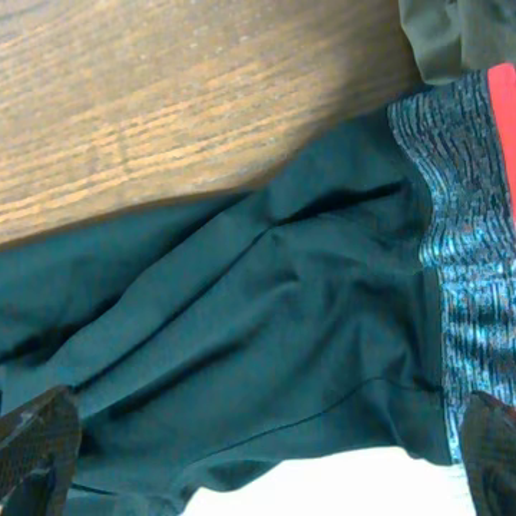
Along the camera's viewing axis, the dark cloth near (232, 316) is 25.3 cm out.
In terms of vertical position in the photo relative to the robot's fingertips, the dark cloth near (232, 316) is further up.
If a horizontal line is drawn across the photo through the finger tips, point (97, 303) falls above it.
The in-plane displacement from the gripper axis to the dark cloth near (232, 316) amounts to 2.2 cm to the left and 6.4 cm down.
